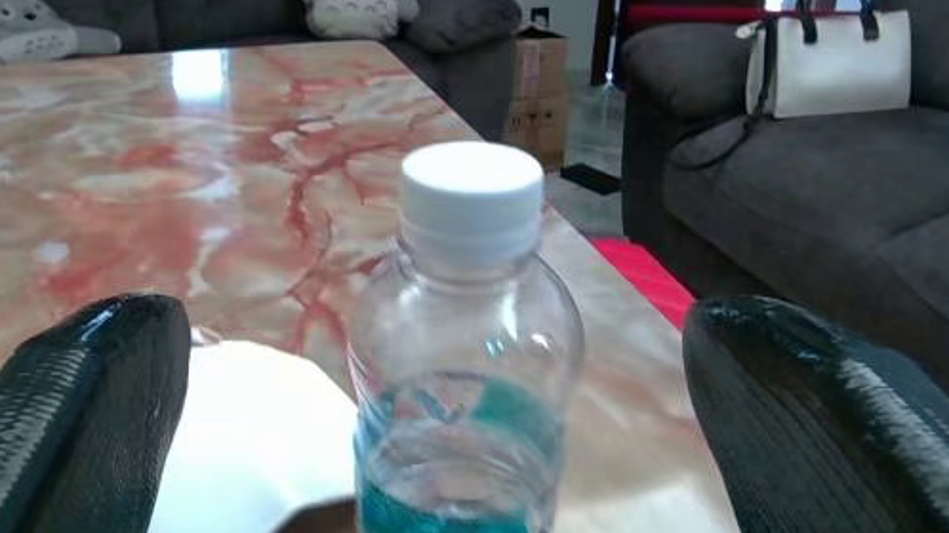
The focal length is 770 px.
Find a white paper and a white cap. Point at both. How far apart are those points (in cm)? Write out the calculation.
White paper: pixel (260, 455), depth ~ 22.9 cm
White cap: pixel (471, 195), depth ~ 13.9 cm
Gap in the image plane ~ 8.7 cm
Depth gap = 22.9 - 13.9 = 9.0 cm
Straight-line distance = sqrt(gap in the image plane**2 + depth gap**2) = sqrt(8.7**2 + 9.0**2) = 12.5 cm
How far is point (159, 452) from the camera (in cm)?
9.2
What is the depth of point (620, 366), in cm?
31.3
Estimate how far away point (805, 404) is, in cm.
7.2
